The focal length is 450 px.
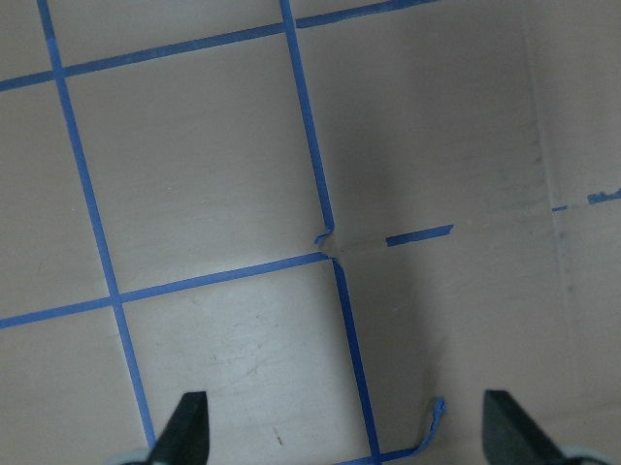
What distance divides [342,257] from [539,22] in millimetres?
322

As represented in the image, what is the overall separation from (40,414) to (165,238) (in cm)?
24.3

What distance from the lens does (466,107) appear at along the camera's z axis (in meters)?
0.476

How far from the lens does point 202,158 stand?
475 millimetres

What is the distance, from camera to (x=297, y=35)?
0.466m

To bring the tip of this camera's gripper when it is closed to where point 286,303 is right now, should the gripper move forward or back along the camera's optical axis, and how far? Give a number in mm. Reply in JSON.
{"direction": "forward", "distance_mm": 331}

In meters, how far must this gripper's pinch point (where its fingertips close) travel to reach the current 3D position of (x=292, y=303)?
0.333

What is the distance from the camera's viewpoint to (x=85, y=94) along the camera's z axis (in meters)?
0.467

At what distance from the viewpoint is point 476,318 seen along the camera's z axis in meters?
0.496

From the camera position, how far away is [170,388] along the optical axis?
0.497 m

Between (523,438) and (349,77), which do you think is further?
(349,77)

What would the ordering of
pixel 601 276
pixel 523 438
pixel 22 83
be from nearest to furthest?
pixel 523 438
pixel 22 83
pixel 601 276

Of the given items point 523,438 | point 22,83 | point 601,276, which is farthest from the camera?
point 601,276

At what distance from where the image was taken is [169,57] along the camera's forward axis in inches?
18.31

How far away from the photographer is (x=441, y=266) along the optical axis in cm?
49.1

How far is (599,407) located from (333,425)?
30.4cm

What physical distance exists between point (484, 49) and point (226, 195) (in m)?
0.312

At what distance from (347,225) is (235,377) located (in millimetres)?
210

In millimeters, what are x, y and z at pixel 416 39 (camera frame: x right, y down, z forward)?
(107, -202, 468)

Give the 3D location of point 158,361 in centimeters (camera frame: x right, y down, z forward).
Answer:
(-17.2, 14.3, 49.4)

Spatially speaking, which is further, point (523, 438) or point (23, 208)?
point (23, 208)

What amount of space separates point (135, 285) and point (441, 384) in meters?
0.354

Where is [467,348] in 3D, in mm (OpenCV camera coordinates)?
(170, 130, 499)

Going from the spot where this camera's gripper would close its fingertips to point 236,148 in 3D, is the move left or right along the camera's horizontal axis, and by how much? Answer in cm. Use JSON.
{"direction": "left", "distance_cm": 9.5}

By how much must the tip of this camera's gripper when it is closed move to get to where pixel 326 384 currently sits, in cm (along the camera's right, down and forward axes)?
(0.1, 11.1, 34.0)

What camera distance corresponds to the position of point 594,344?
0.502 m
